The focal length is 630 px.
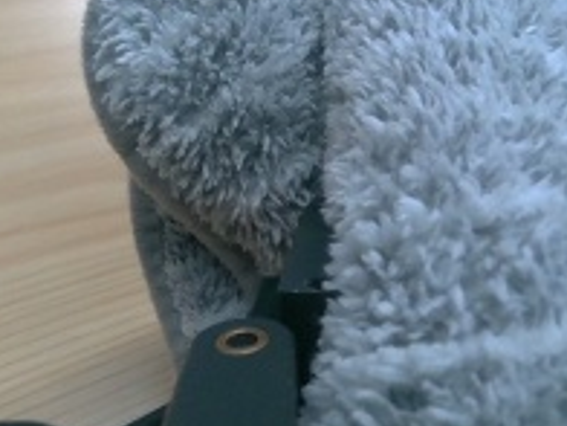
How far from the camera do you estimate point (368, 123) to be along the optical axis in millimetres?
83

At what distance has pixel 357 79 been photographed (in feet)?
0.287

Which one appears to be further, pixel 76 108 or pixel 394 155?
pixel 76 108

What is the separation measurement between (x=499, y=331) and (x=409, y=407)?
0.042ft

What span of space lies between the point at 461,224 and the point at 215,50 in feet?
0.169

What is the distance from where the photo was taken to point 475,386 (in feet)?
0.200

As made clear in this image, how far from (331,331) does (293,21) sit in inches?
2.08

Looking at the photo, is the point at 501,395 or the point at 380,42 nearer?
the point at 501,395

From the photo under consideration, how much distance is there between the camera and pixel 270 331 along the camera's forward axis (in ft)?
0.255

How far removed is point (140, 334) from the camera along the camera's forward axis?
172 mm

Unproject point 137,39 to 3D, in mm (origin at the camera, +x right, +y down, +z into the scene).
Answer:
(-22, -26, 104)

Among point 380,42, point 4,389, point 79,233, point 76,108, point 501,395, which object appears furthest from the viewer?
point 76,108

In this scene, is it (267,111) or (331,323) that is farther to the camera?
(267,111)

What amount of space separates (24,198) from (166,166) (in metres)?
0.109

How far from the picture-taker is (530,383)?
0.061 metres

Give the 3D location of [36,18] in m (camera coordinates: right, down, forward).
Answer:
(-0.087, -0.070, 0.253)

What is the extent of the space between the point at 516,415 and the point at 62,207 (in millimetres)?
165

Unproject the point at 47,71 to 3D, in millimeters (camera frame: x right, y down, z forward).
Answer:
(-78, -48, 235)

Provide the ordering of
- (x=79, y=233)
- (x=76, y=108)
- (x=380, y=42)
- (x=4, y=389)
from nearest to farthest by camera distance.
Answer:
(x=380, y=42)
(x=4, y=389)
(x=79, y=233)
(x=76, y=108)

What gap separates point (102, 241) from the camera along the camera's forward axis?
19.1 cm

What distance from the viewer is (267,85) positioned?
10.3 centimetres

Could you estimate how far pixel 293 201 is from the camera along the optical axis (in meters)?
0.104

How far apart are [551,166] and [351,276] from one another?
29 mm
